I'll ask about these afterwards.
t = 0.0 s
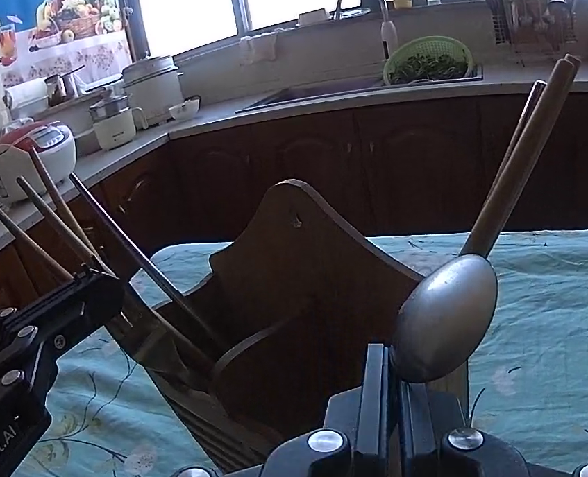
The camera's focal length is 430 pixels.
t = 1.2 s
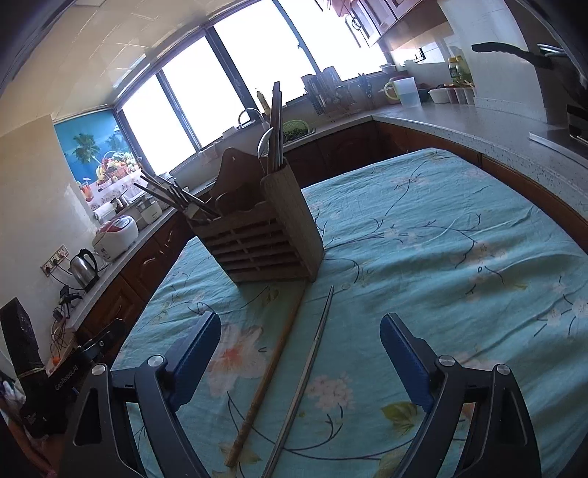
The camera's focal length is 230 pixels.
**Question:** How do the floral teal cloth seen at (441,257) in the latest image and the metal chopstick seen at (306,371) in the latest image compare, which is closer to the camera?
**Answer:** the metal chopstick

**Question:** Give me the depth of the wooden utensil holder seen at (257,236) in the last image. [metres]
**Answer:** about 0.26 meters

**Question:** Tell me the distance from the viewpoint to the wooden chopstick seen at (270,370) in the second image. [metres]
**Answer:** about 0.19 meters

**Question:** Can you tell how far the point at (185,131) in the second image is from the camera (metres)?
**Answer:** about 1.77 meters

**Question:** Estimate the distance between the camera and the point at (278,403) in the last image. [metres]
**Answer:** about 0.17 meters

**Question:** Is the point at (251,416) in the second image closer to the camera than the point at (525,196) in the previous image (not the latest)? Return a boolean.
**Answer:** true

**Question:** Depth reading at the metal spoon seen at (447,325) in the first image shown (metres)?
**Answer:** about 0.09 meters

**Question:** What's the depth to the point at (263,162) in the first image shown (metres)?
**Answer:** about 1.38 meters

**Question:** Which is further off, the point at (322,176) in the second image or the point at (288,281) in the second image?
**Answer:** the point at (322,176) in the second image

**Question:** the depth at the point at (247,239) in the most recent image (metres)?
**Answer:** about 0.27 meters

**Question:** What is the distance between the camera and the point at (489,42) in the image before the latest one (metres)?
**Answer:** about 1.32 meters

